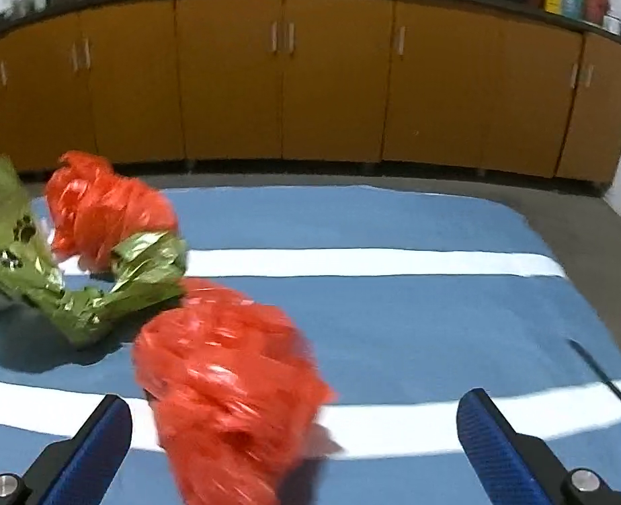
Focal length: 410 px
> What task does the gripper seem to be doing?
Picking up crumpled plastic bags
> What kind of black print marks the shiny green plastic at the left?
Paw
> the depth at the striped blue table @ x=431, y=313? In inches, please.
9.4
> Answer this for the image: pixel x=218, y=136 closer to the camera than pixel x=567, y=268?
no
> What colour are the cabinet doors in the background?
Brown
